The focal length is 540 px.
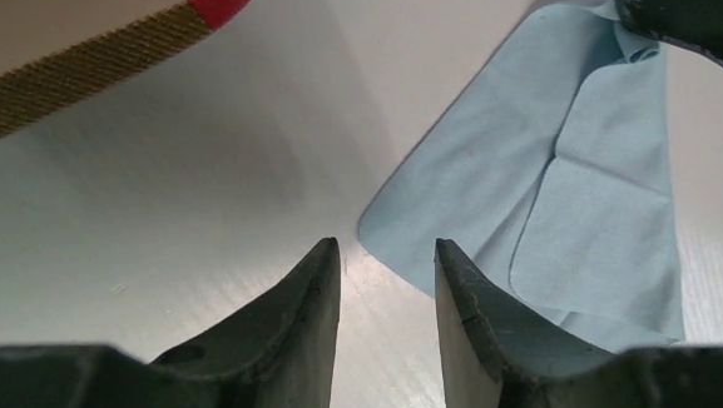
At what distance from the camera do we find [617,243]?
190 millimetres

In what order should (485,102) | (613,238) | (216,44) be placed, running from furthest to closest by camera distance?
(613,238), (485,102), (216,44)

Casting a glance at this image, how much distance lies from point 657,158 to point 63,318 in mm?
195

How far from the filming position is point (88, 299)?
0.157 metres

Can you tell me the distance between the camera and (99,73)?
0.307 feet

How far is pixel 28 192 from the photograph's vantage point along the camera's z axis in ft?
0.476

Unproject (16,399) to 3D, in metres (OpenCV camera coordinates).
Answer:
(-0.021, 0.012, 0.034)

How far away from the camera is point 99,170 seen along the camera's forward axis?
147 mm

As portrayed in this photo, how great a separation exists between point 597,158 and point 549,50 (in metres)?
0.041

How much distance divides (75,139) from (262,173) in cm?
4.8

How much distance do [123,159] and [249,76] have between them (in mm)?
40

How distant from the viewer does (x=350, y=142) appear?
0.159m

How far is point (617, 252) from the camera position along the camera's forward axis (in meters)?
0.191

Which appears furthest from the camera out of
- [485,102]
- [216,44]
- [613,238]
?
[613,238]

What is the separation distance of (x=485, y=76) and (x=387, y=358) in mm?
98

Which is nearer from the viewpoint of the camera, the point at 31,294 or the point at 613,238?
the point at 31,294

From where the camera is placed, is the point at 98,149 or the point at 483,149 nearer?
the point at 98,149

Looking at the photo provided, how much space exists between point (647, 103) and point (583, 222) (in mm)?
46

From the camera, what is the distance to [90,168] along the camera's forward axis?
5.77 inches

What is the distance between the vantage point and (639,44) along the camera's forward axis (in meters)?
0.162

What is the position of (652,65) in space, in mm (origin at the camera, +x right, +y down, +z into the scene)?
(96, -46, 171)

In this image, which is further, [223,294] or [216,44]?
[223,294]

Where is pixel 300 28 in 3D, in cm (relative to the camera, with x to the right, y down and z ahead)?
(-1.6, -4.8, 14.7)
